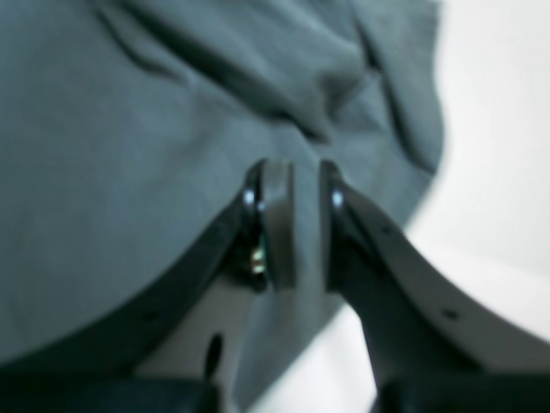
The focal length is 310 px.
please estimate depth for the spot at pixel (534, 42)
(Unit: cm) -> 20.4
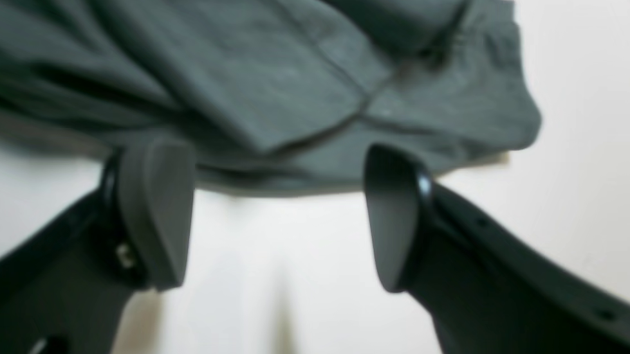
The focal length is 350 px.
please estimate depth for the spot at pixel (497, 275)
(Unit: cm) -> 6.6
